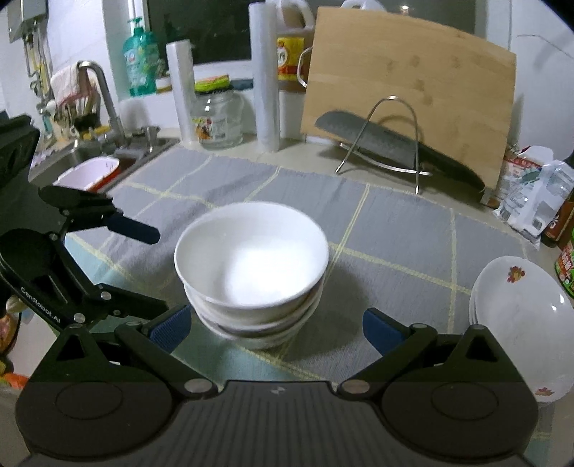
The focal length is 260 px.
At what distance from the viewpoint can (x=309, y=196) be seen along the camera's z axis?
38.8 cm

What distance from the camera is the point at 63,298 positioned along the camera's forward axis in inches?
4.28

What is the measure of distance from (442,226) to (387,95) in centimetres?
22.2

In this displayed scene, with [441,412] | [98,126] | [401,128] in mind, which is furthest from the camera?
[98,126]

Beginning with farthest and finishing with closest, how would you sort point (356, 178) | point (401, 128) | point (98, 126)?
point (98, 126)
point (356, 178)
point (401, 128)

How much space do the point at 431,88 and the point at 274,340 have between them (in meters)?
0.414

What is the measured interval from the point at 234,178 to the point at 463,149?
0.382 meters

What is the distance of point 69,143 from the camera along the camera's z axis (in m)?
0.772

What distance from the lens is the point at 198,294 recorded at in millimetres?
161

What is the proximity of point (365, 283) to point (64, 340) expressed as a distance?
0.267 metres

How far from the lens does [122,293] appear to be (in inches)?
5.80

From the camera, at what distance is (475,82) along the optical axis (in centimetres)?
27.0

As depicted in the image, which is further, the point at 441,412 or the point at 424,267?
the point at 424,267

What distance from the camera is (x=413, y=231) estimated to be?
1.079ft

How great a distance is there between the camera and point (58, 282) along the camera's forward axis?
11.3 centimetres

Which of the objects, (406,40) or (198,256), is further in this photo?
(406,40)

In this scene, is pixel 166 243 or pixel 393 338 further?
pixel 166 243

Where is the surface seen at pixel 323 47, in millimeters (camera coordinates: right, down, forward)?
(77, -332, 357)

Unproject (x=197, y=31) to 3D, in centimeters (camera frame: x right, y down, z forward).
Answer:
(-23.5, -62.4, 57.2)

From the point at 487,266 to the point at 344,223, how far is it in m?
0.191

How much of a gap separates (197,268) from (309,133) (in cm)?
33.2

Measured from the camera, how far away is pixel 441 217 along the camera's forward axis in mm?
348

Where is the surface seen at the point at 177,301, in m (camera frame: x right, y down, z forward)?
(-0.106, 0.060, 0.264)
